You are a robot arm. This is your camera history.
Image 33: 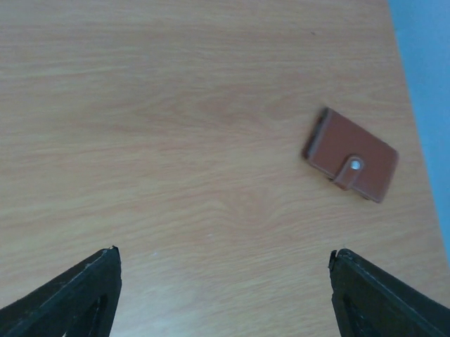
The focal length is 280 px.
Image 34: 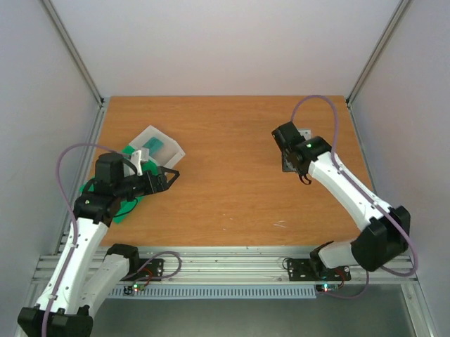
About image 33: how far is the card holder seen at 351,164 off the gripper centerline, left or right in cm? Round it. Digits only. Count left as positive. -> -14
